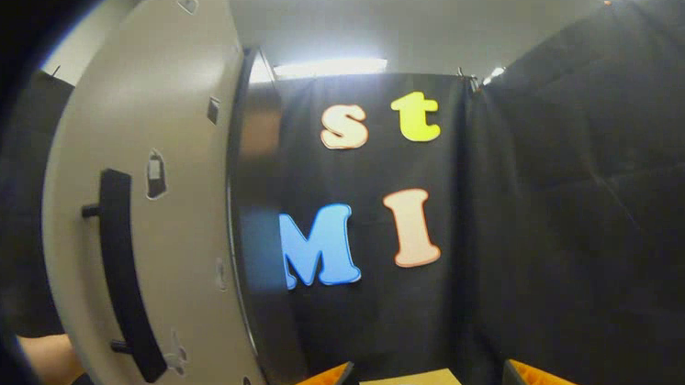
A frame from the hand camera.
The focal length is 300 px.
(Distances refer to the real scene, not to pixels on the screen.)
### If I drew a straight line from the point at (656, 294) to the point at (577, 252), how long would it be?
Roughly 25.9 centimeters.

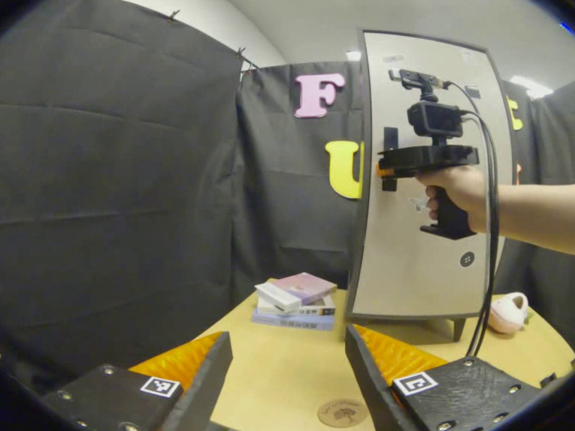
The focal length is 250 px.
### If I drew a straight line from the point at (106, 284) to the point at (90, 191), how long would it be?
Roughly 40.7 centimeters.

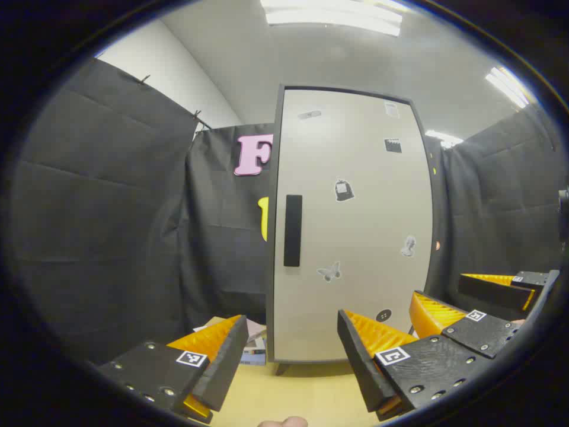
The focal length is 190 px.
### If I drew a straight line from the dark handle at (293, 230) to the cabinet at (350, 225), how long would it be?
Roughly 11.6 centimeters.

